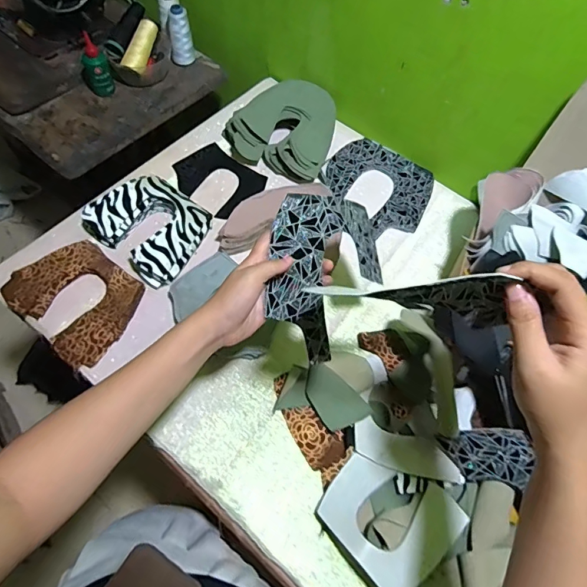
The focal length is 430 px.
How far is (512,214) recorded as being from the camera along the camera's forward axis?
520 mm

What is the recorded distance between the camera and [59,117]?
73.7 centimetres

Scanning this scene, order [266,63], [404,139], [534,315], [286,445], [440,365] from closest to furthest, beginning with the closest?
[534,315] < [440,365] < [286,445] < [404,139] < [266,63]

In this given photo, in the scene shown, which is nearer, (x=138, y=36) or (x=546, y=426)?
(x=546, y=426)

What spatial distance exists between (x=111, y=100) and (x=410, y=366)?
0.706 meters

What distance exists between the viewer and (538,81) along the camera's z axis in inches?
20.64

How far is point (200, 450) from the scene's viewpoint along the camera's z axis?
551 millimetres

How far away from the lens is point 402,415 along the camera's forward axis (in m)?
0.568

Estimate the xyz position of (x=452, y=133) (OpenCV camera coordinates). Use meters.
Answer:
(0.251, -0.253, 0.645)

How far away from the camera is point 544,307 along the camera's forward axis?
11.03 inches

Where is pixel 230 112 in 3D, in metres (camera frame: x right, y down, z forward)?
(-0.115, -0.333, 0.748)

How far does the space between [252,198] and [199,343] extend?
1.066 ft

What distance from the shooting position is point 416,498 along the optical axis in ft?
1.727

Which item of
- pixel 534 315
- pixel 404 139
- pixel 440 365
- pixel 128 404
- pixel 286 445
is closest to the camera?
pixel 534 315

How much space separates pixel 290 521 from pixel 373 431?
0.138 meters

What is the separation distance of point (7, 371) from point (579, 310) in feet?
4.532

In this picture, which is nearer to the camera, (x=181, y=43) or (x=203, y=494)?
(x=203, y=494)

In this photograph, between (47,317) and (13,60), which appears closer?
(47,317)

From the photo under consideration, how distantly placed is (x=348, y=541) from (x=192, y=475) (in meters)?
0.187

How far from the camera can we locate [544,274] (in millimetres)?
263

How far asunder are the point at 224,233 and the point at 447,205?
0.383 metres

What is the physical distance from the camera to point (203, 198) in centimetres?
69.2

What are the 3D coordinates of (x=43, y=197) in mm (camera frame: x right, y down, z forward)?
(-824, -323, 1403)
